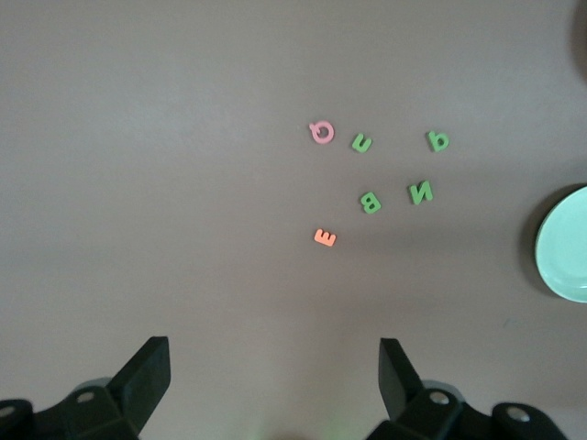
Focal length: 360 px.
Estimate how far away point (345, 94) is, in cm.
53.6
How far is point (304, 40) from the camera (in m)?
0.52
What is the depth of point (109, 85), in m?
0.54
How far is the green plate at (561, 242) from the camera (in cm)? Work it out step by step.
Physical size ≈ 15.6 cm
Opposite edges: (561, 202), (561, 296)
Apparent size = 296 - 202 = 94 px
Depth = focal length · physical size / apparent size = 360 · 15.6 / 94 = 59.7 cm
